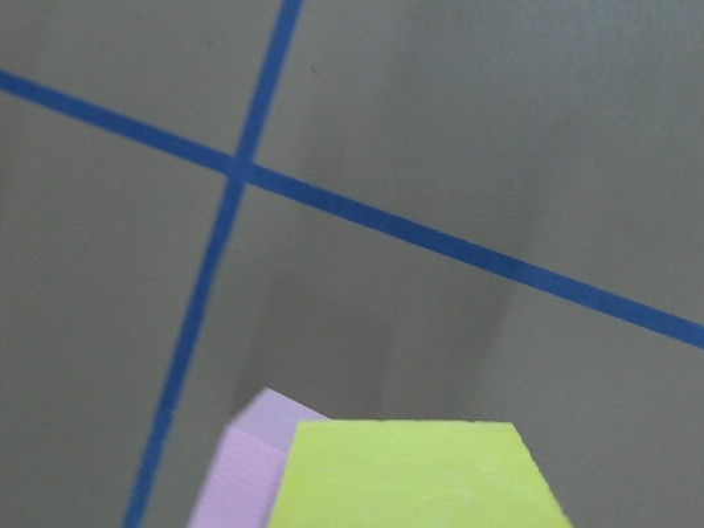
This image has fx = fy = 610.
Query: What's the spatial distance between point (x=187, y=331) and point (x=282, y=271)? Measure in inches. Answer in a sentence.
Result: distance from point (x=187, y=331) to point (x=282, y=271) is roughly 2.6 inches
Query: What's the 3D distance point (x=225, y=101) to point (x=594, y=342)? Measure in inches. Answer in a sentence.
Result: Measured in 3D, the distance from point (x=225, y=101) to point (x=594, y=342) is 9.4 inches.
Query: What's the camera's distance to point (x=187, y=331)? Measure in inches. Answer in a sentence.
Result: Seen from the camera, point (x=187, y=331) lies at a depth of 13.8 inches.
Query: What distance separates point (x=553, y=32) from point (x=17, y=180)? Measure in inches. Answer in a sentence.
Result: The estimated distance from point (x=17, y=180) to point (x=553, y=32) is 12.4 inches.
Query: Depth of point (x=594, y=342) from the viewer? Measure in inches. Answer in a sentence.
Result: Relative to the camera, point (x=594, y=342) sits at a depth of 12.4 inches.
